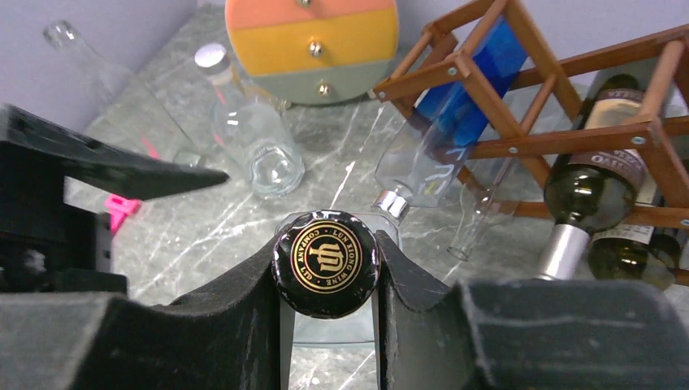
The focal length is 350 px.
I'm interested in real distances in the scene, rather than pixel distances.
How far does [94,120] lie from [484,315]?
2.745 feet

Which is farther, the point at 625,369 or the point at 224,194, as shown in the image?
the point at 224,194

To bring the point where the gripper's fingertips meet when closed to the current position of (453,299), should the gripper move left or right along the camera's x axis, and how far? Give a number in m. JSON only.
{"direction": "right", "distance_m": 0.017}

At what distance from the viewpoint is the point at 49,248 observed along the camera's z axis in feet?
0.652

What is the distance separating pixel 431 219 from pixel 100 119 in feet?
2.079

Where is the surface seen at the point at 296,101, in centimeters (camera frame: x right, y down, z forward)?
(-9.0, -15.2, 58.2)

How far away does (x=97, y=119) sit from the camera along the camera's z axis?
0.661m

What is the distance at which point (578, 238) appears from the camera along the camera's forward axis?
30.2 centimetres

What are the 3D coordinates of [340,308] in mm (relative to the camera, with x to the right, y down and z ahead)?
(-3, 34, 103)

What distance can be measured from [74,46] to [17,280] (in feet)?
0.981

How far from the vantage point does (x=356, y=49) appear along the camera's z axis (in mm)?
494

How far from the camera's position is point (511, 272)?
0.449 m

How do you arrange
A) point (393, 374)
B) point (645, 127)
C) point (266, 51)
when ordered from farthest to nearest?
point (266, 51), point (645, 127), point (393, 374)

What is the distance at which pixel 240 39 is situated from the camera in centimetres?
47.4

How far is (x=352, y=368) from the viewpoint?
16.38 inches

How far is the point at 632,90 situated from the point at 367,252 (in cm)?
37.3

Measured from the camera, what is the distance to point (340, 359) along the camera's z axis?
1.387ft

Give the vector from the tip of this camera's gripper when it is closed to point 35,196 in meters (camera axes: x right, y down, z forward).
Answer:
(-0.165, -0.017, 0.039)

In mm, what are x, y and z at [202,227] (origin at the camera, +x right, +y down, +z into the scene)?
(-222, 51, 528)

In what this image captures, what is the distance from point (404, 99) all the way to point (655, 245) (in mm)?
291

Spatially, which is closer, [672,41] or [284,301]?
[284,301]

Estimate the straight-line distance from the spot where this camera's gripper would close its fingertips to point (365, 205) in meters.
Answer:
0.367

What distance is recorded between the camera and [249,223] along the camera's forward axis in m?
0.522

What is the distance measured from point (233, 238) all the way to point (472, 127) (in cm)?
35.7

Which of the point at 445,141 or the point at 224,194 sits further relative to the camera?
the point at 224,194

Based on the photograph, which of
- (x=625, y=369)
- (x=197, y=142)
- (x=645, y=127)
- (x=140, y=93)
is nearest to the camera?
(x=625, y=369)

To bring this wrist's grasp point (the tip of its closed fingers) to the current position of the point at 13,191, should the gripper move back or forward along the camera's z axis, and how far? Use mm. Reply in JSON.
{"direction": "forward", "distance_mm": 28}
